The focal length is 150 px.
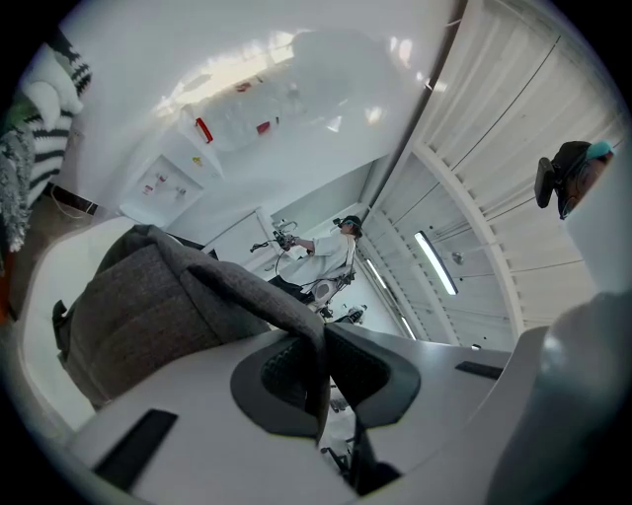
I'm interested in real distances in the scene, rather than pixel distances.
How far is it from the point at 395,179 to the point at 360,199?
1.114 m

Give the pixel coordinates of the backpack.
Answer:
(138, 316)

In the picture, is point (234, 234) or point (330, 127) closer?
point (330, 127)

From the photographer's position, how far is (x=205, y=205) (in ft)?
2.986

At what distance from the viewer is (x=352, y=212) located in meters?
3.286

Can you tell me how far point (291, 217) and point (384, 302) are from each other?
420.6cm

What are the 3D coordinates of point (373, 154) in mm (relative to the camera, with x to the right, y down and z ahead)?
(639, -1155, 1504)

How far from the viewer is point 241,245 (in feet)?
4.130

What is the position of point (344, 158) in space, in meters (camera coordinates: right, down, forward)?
(0.250, -0.945, 1.333)

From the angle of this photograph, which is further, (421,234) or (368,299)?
(368,299)

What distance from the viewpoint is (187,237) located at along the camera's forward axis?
1029 mm

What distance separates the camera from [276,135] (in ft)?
2.523

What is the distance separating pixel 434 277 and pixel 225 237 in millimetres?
3682

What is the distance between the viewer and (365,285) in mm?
4794

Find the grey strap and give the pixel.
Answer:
(259,284)

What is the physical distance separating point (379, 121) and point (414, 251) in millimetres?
2694

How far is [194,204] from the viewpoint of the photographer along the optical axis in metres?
0.835

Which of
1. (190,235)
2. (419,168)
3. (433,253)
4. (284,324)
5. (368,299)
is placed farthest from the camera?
(368,299)

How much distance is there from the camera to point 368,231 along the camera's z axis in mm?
4327
